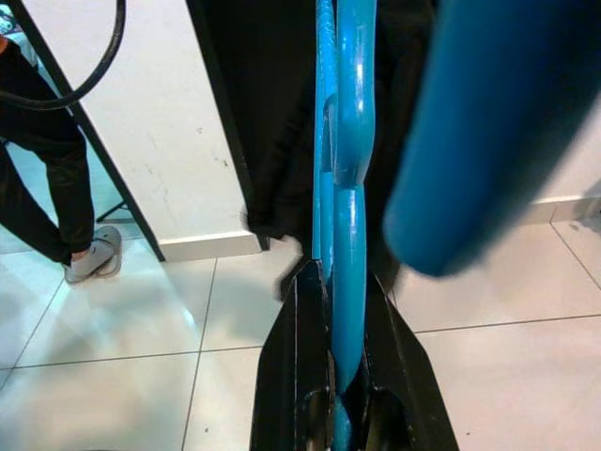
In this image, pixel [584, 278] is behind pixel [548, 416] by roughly 17.1 cm.
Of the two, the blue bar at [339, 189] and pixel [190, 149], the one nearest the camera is the blue bar at [339, 189].
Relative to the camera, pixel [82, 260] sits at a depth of 113.2 cm.
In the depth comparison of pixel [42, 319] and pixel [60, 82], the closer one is pixel [60, 82].
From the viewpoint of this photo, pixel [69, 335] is 106.7 cm away.
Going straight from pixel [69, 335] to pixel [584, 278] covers 139.0 cm.
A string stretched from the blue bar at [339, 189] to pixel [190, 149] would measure 97.3 cm.
